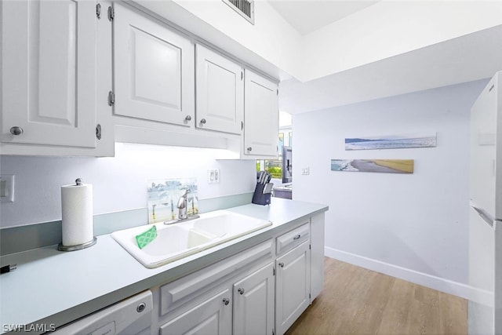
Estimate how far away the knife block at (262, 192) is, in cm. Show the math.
Opposite edges: (263, 183), (260, 205)
Actual size ≈ 21.6 cm
Apparent size = sqrt((263 - 260)^2 + (205 - 183)^2) = 22 px
Focal length ≈ 210 px
Distance from the camera = focal length * actual size / apparent size = 210 * 21.6 / 22 = 206.2 cm
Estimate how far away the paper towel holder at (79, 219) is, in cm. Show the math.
Opposite edges: (79, 178), (76, 250)
Actual size ≈ 34.3 cm
Apparent size = sqrt((79 - 76)^2 + (250 - 178)^2) = 72 px
Distance from the camera = focal length * actual size / apparent size = 210 * 34.3 / 72 = 100.0 cm
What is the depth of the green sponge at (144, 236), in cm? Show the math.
Opposite edges: (136, 243), (156, 230)
Actual size ≈ 13.6 cm
Apparent size = sqrt((156 - 136)^2 + (243 - 230)^2) = 24 px
Distance from the camera = focal length * actual size / apparent size = 210 * 13.6 / 24 = 119.0 cm
